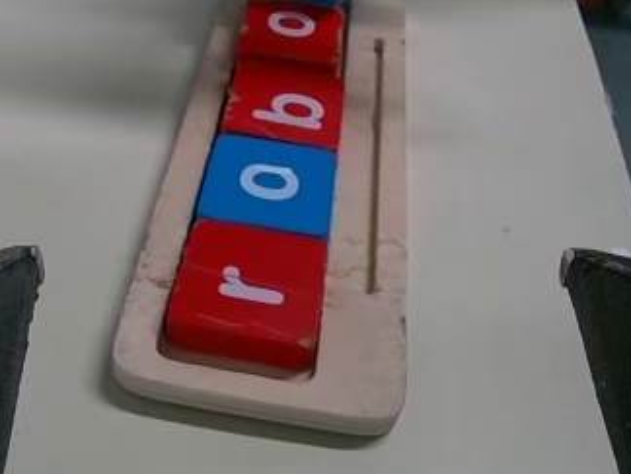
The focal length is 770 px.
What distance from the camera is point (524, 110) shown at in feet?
0.816

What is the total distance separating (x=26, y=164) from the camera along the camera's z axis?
20.1cm

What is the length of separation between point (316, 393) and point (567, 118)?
13.7 centimetres

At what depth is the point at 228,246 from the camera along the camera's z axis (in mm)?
177

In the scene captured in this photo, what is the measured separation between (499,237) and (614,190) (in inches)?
1.72

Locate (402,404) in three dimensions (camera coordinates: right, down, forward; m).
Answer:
(0.018, 0.035, 0.165)

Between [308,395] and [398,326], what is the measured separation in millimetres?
30

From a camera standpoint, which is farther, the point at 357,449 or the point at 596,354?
the point at 357,449

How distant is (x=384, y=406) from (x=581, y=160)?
112 mm

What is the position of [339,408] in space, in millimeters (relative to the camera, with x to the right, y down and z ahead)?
(5, 35, 160)

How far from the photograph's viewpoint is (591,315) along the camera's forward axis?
0.335 feet

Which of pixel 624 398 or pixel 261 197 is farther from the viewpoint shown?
pixel 261 197

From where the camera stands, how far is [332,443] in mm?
159

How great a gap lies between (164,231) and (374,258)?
5.2 cm

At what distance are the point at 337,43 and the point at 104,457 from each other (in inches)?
5.72

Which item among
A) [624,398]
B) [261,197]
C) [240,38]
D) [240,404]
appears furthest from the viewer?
[240,38]

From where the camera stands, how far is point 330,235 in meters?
0.188

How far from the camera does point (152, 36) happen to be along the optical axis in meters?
0.251

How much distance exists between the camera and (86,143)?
210 millimetres

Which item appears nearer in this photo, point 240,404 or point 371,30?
point 240,404

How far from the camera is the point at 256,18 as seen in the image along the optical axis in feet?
0.792

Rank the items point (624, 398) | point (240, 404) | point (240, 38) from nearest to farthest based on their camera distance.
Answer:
1. point (624, 398)
2. point (240, 404)
3. point (240, 38)

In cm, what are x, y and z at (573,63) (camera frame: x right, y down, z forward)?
(8.8, -6.0, 27.2)
